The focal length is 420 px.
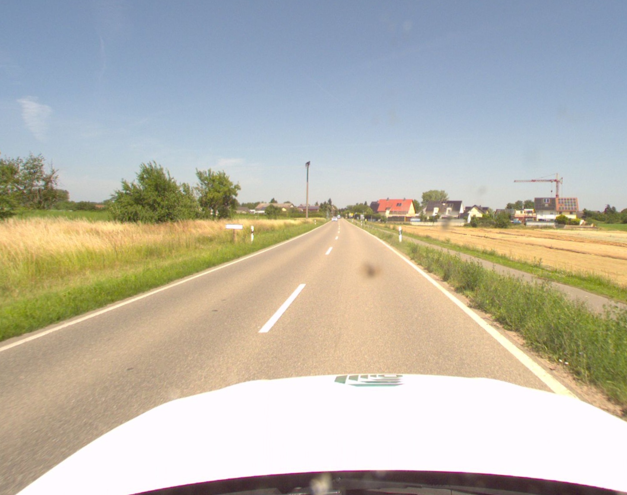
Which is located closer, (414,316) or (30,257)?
(414,316)

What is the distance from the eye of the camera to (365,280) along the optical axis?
1017cm

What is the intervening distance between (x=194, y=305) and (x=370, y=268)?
611 centimetres

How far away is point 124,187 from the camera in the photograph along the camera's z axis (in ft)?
114

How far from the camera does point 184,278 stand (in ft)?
37.3

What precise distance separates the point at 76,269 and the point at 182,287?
4959 millimetres

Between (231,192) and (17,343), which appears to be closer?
(17,343)

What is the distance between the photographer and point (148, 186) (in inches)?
1357

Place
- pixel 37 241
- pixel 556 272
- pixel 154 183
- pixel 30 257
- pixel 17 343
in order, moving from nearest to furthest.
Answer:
pixel 17 343 < pixel 30 257 < pixel 37 241 < pixel 556 272 < pixel 154 183

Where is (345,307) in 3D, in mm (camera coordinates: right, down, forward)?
(582, 989, 7099)

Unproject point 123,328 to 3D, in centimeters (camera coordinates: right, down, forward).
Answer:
(-263, 110, 638)

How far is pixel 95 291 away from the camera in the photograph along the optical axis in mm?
8661

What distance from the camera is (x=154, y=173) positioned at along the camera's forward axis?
34574 mm

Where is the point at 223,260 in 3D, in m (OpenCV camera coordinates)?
(-3.03, 0.39, 15.18)

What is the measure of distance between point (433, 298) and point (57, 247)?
11139mm

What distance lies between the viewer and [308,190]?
79.8m

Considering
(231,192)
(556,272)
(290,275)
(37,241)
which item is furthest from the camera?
(231,192)

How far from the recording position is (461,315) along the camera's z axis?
6.26m

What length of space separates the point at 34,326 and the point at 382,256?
11596 mm

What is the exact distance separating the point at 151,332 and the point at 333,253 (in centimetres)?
1198

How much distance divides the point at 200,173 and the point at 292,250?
1047 inches

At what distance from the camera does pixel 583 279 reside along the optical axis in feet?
45.4

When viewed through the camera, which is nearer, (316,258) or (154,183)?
(316,258)
